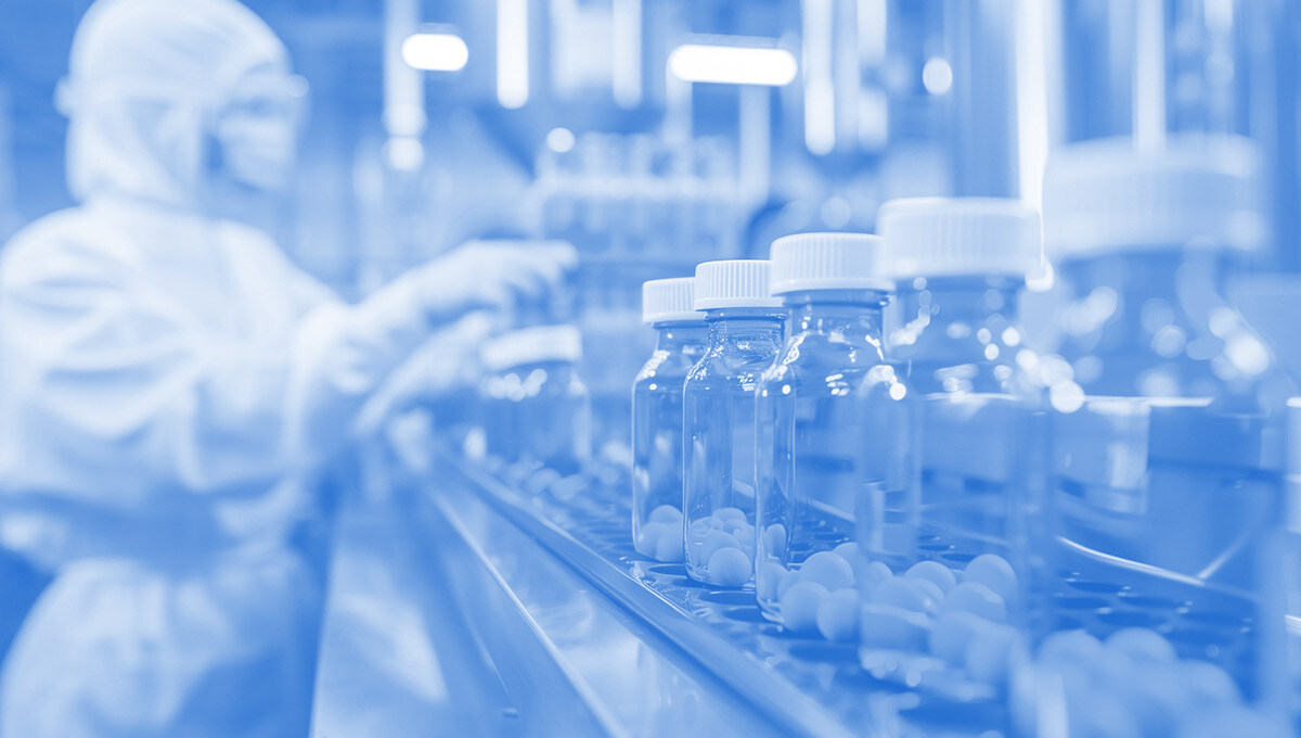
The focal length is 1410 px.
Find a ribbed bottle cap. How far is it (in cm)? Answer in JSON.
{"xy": [1153, 194], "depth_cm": 26.2}
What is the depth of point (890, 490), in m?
0.29
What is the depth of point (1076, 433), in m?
0.29
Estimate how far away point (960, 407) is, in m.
0.30
